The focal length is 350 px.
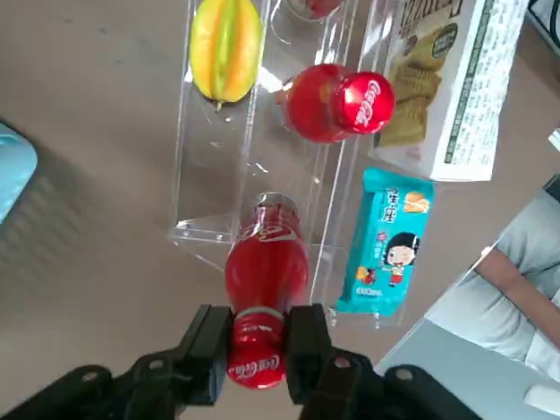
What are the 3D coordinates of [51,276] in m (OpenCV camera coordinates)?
(-0.283, 0.082, 0.428)

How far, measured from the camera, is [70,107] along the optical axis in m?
0.379

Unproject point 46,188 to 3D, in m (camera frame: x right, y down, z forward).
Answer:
(-0.270, -0.025, 0.399)

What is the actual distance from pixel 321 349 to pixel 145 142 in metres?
0.355

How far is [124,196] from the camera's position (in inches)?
16.21

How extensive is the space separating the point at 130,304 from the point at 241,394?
213 mm

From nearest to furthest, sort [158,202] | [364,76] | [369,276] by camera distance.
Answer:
1. [364,76]
2. [369,276]
3. [158,202]

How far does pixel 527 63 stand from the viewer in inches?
16.73

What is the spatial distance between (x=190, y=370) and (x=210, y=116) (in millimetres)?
337

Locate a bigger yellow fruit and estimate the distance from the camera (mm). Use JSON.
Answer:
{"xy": [226, 45], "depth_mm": 318}

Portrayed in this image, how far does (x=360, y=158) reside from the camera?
42.4 centimetres

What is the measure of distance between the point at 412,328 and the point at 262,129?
14.46 inches

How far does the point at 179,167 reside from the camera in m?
0.411

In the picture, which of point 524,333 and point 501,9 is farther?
point 524,333

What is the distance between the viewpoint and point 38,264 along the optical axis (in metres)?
0.422

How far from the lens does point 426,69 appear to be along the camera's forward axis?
0.200 meters

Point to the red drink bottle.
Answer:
(267, 272)

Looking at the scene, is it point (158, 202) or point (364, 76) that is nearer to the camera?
point (364, 76)

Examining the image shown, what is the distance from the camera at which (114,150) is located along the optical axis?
39.6cm
